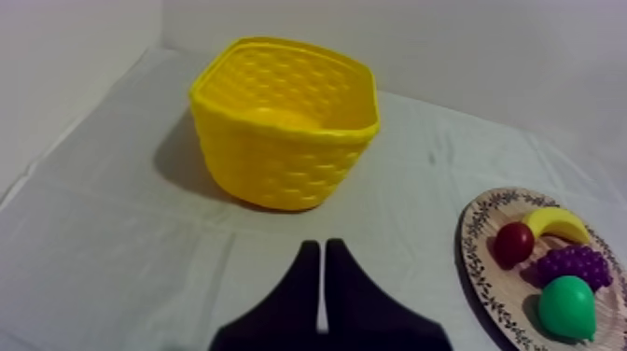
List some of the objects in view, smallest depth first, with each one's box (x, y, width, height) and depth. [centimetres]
- green toy fruit: [538, 275, 58, 66], 28.7 cm
- purple toy grapes: [536, 245, 76, 47], 33.4 cm
- round patterned plate: [460, 188, 167, 163], 34.0 cm
- red toy fruit: [494, 222, 41, 46], 36.3 cm
- yellow toy banana: [522, 207, 68, 37], 42.3 cm
- yellow basket: [190, 37, 189, 173], 49.6 cm

